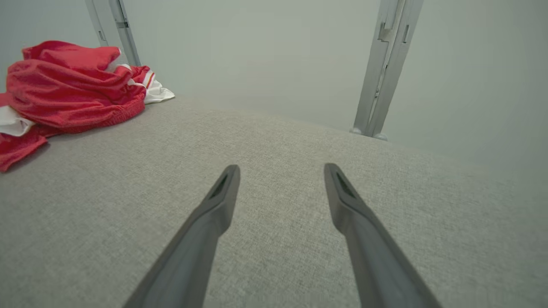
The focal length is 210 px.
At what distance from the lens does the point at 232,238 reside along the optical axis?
0.15 m

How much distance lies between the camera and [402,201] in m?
0.19

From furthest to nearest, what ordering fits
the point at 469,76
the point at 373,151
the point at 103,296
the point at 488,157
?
the point at 488,157 → the point at 469,76 → the point at 373,151 → the point at 103,296

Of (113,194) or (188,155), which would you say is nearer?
(113,194)

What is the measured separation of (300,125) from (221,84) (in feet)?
1.83

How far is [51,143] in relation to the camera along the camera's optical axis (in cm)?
27.9

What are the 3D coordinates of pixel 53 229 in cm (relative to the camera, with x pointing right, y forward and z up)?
(-18.0, 16.4, -6.3)

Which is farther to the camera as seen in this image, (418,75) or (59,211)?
(418,75)

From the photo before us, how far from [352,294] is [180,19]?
35.63 inches

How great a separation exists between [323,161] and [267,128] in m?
0.10

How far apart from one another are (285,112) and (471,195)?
0.55 m

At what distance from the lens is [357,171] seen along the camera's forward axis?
222 millimetres

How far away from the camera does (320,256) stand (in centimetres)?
14.4

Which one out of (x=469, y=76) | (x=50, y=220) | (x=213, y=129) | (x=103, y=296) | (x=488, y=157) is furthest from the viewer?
(x=488, y=157)

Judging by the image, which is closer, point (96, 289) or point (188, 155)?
point (96, 289)

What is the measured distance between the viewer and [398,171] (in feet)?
0.75

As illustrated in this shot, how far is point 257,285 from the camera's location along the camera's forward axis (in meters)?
0.13

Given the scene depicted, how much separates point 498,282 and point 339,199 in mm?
146

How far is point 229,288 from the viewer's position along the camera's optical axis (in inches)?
5.05

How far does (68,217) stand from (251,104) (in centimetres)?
63.1

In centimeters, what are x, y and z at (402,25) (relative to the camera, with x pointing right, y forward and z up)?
(28.0, 44.7, 27.7)

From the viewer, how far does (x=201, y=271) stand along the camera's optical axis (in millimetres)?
63

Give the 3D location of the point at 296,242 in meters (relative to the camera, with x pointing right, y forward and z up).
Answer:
(0.016, 0.153, -0.065)
